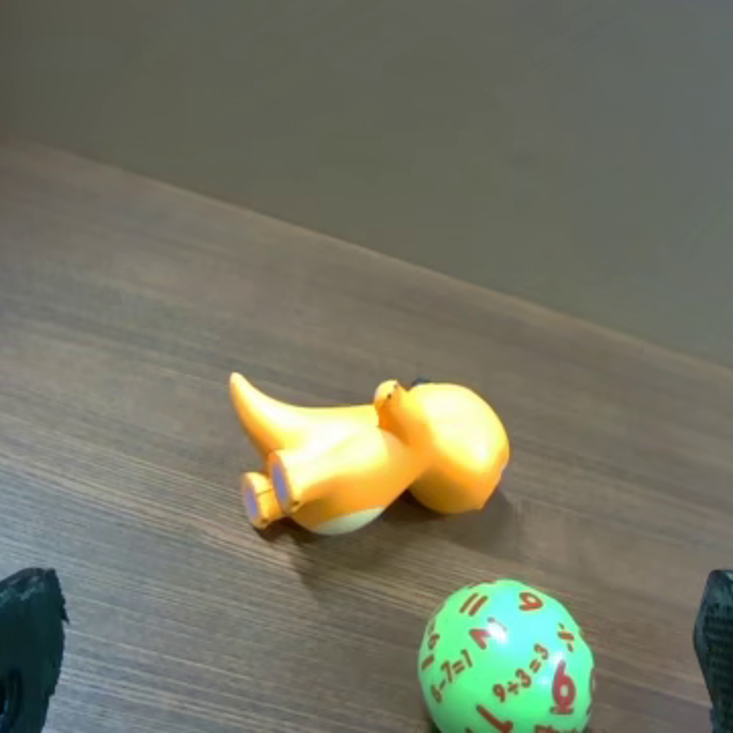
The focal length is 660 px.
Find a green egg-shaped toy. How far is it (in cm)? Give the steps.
Pixel: (508, 668)
Opposite edges: (420, 656), (591, 656)
Apparent size = 591 − 420 = 171 px
True size ≈ 6.2 cm
Distance = focal length × true size ÷ apparent size = 660 × 6.2 ÷ 171 = 23.9 cm
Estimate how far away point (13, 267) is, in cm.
44.2
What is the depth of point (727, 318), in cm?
61.3
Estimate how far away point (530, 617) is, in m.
0.23
